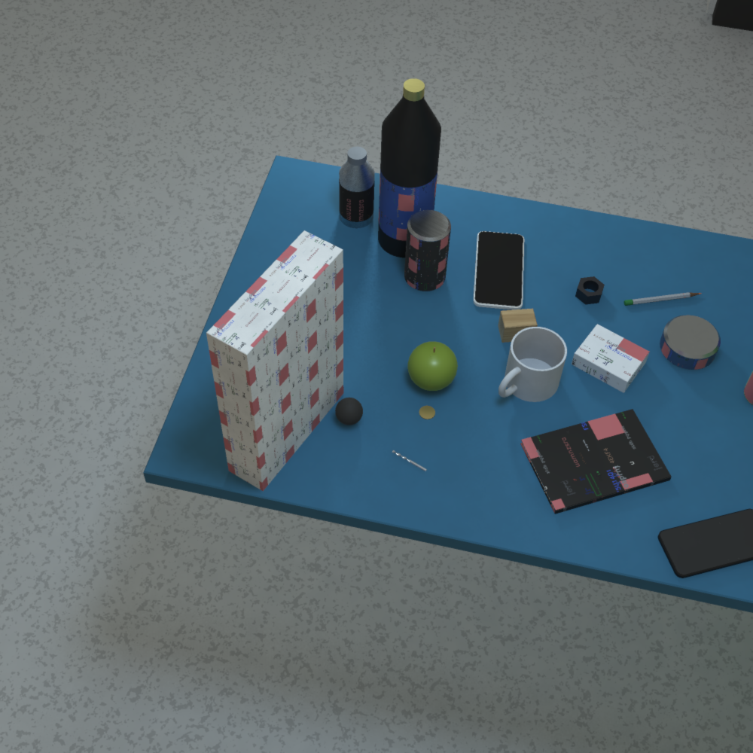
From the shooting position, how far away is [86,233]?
9.375ft

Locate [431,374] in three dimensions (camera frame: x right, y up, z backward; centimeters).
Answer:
(7.9, 0.3, -157.6)

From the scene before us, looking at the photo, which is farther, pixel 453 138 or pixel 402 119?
pixel 453 138

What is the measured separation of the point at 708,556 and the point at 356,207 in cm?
76.6

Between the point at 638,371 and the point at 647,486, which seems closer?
the point at 647,486

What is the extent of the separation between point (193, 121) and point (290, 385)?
1.895m

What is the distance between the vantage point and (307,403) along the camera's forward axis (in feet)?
4.949

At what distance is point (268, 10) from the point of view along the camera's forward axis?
3.441 m

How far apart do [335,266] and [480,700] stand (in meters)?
1.116

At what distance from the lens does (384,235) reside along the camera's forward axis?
69.42 inches

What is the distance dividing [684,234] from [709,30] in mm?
1886

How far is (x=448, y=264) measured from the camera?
1.775m

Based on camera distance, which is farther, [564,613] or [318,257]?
[564,613]

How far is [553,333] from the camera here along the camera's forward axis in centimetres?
159.8

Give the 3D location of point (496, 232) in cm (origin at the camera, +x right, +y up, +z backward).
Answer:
(19.8, 23.7, -180.9)

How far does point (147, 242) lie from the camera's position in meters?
2.843

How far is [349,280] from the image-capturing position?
1750 mm
